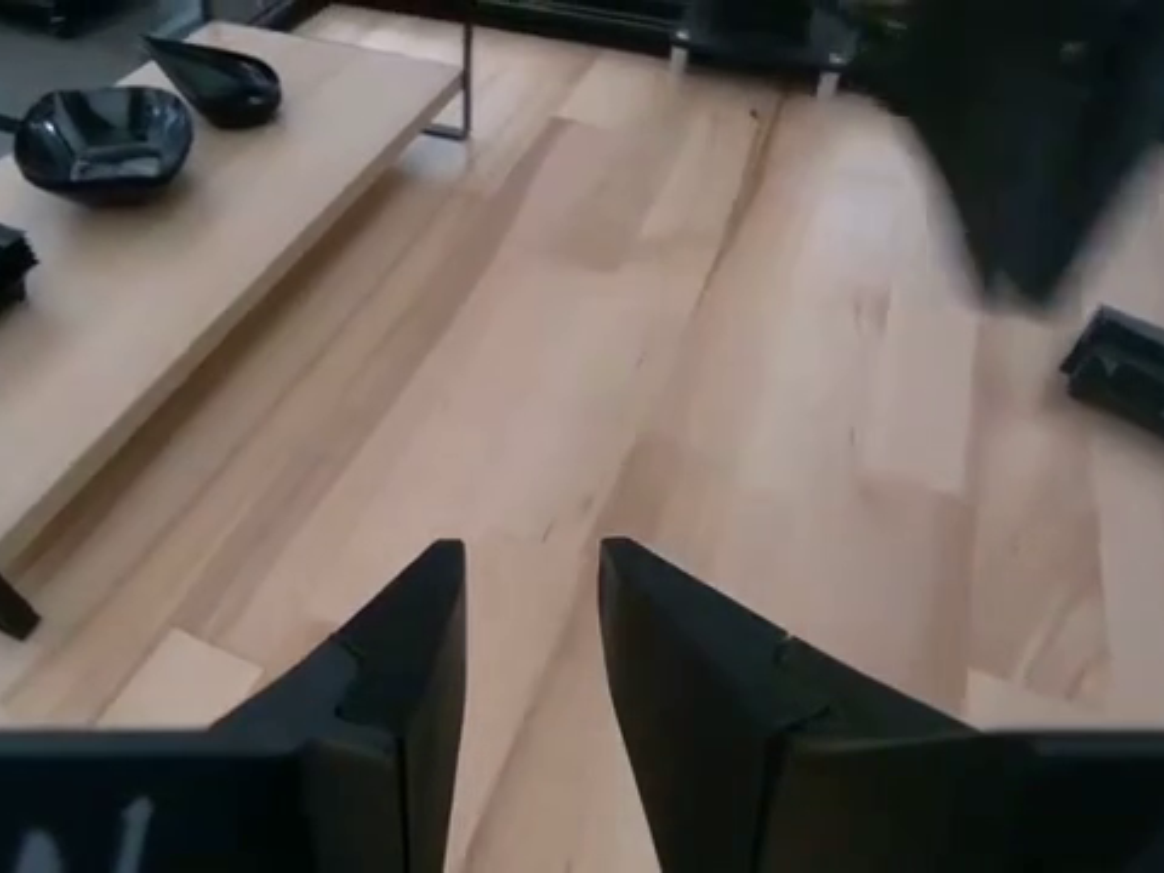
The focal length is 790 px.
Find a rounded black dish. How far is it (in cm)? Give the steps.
Location: (103, 141)
Edge pixels: (15, 145), (190, 145)
Apparent size = 190 - 15 = 175 px
Physical size ~ 8.8 cm
Depth = focal length * physical size / apparent size = 790 * 8.8 / 175 = 39.7 cm
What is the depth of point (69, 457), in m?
0.295
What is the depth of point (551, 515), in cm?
33.0
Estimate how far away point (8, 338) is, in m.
0.337
